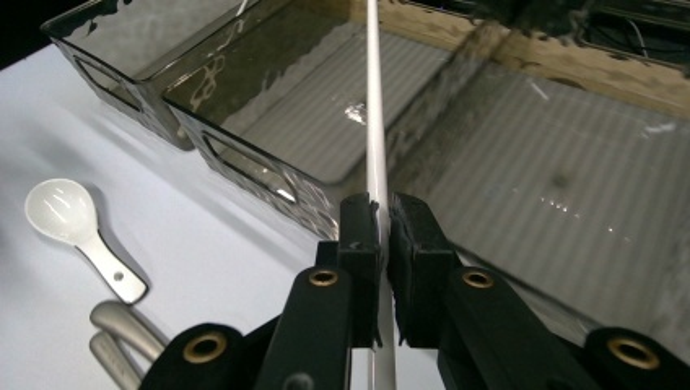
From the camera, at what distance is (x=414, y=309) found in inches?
2.93

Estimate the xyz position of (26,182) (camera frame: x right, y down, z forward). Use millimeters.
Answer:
(-282, -11, 312)

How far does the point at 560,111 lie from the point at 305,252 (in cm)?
24.2

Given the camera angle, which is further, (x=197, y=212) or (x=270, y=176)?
(x=197, y=212)

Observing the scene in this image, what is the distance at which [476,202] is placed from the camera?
0.827ft

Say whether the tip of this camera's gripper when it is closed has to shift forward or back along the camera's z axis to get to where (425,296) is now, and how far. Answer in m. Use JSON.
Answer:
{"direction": "back", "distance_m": 0.039}

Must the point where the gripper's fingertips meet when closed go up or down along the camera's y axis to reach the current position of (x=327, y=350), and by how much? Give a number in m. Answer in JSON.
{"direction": "down", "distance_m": 0.016}

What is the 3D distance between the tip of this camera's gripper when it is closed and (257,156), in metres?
0.112

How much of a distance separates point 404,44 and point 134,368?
0.361 metres

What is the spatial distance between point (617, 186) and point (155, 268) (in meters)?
0.334

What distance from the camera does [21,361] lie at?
0.223 meters

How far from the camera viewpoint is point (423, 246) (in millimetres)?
73

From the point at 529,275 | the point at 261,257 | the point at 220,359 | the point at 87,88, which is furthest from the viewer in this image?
the point at 87,88

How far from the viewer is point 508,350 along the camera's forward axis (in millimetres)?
52

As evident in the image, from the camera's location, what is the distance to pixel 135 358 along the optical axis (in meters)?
0.215

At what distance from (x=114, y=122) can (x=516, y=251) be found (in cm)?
37.5

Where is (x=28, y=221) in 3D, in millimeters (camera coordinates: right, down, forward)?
(-259, 22, 288)

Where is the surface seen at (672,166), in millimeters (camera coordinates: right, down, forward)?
(238, -21, 254)

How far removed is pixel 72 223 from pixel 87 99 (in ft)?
0.545

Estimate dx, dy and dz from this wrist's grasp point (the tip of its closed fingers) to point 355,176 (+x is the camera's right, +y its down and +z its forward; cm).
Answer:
(-0.3, -1.6, 7.6)

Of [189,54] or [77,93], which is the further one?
[77,93]

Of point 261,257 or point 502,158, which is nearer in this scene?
point 261,257

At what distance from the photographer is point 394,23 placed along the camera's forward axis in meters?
0.384

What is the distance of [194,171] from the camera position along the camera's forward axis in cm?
30.0

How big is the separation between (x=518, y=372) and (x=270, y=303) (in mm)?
198

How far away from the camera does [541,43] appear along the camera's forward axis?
12.45 inches

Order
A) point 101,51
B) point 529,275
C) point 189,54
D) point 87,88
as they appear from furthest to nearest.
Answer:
1. point 87,88
2. point 101,51
3. point 189,54
4. point 529,275
